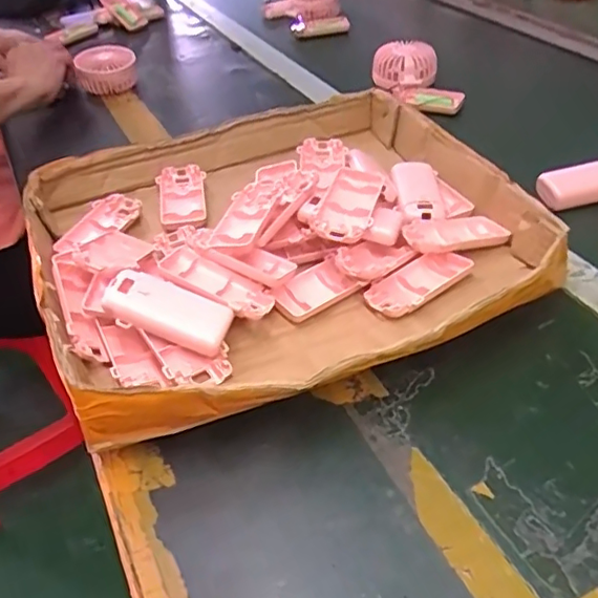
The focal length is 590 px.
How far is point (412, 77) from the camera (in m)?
0.75
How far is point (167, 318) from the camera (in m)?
0.43
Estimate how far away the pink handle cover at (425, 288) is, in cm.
50.1
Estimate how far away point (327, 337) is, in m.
0.49
